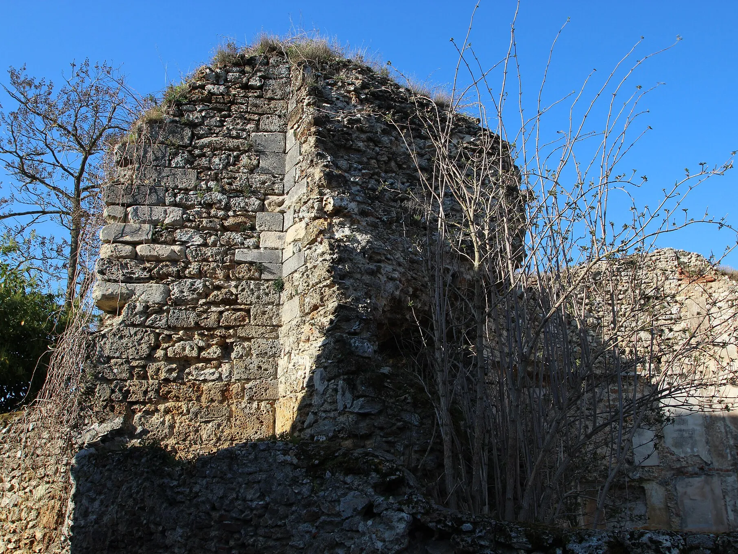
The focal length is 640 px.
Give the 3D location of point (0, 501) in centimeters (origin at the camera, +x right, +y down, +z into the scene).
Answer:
(-306, 187, 538)

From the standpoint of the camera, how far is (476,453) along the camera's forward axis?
4.01 m

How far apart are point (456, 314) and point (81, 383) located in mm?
2819

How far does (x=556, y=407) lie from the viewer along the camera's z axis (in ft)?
12.7

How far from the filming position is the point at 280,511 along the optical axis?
10.8 feet

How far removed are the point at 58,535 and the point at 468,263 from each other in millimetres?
3647

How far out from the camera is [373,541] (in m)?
2.93

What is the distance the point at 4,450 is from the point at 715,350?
773 centimetres

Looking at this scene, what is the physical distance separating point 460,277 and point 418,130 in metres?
1.45

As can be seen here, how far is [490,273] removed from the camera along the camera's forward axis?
4.30 meters

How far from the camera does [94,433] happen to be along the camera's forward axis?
4684 mm

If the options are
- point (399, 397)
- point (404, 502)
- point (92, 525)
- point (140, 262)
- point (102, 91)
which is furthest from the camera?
point (102, 91)

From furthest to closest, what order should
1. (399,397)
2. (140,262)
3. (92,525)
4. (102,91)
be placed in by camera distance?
(102,91) → (140,262) → (399,397) → (92,525)

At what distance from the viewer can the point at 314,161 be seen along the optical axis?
204 inches

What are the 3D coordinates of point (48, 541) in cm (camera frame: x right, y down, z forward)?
(-234, 193, 473)

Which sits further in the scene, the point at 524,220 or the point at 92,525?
the point at 524,220

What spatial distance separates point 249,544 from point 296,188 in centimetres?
294

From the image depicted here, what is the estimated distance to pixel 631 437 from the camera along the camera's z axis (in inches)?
151

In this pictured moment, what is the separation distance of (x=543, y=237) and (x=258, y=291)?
2.33 m

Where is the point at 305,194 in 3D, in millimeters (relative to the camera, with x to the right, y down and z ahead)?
(-509, -669, 5177)

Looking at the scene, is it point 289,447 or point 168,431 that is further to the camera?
point 168,431

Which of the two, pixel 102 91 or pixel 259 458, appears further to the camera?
pixel 102 91

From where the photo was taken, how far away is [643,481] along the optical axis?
8.36 meters
